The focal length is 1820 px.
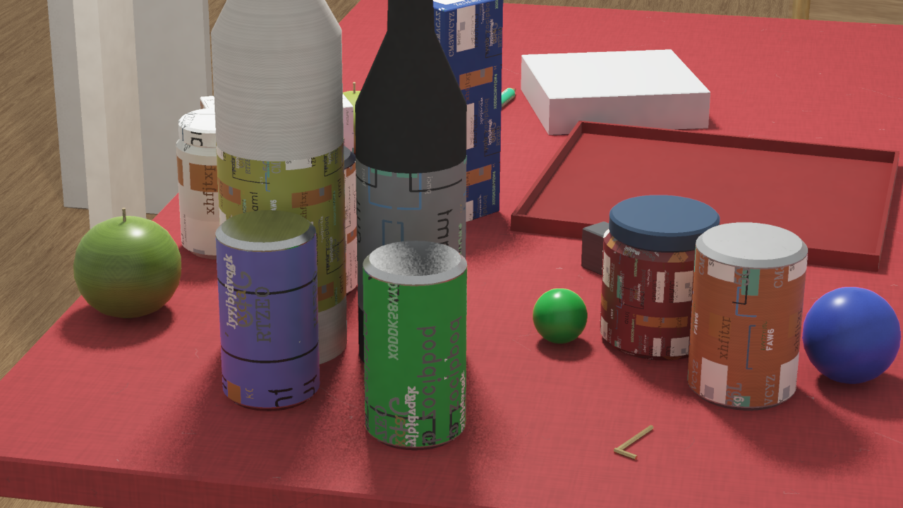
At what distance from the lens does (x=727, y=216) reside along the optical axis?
1549 mm

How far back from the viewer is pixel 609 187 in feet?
5.291

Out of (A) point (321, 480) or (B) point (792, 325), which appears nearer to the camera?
(A) point (321, 480)

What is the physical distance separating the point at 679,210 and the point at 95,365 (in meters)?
0.427

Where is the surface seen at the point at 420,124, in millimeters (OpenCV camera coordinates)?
(-21, -85, 1201)

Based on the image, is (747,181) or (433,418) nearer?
(433,418)

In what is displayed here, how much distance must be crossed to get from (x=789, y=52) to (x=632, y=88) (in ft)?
1.078

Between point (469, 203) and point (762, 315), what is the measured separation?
1.311 ft

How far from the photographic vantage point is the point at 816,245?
58.61 inches

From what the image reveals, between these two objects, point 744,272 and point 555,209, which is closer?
point 744,272

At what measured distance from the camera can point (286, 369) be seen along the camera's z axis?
3.959 feet

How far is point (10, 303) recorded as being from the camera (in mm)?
3433

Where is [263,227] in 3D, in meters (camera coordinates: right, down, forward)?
(-0.124, -0.017, 1.197)

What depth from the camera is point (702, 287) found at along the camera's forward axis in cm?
120.9

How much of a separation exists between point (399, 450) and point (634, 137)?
2.127 feet

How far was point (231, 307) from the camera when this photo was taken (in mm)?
1195

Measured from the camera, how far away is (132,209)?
2.846 meters

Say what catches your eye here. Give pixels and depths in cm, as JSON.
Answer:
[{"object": "ball", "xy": [851, 335], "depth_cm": 122.5}]
